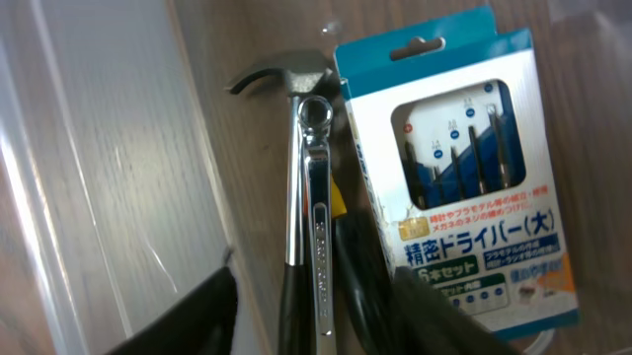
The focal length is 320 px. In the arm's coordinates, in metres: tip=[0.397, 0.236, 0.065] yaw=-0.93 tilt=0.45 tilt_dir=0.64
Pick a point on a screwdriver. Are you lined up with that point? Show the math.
Screwdriver: at (470, 129)
Spot straight below the gripper: (313, 253)
Error right in the picture ≈ 0.067 m
Error up in the picture ≈ 0.056 m
Picture right, in the arm's axes = (cos(yaw), sin(yaw)) = (cos(-0.93), sin(-0.93)) = (0.598, -0.802)
Picture up, in the arm's axes = (-sin(yaw), cos(yaw)) = (0.802, 0.598)
Move = error right · picture right + error up · picture up = 0.067 · (0.598, -0.802) + 0.056 · (0.802, 0.598) = (0.085, -0.020) m
New position = tip + move = (0.397, 0.236) + (0.085, -0.020) = (0.482, 0.216) m
Distance to move = √(0.085² + (-0.020)²) = 0.087 m
Lined up (within 0.02 m)? 0.087 ≥ 0.02, so no
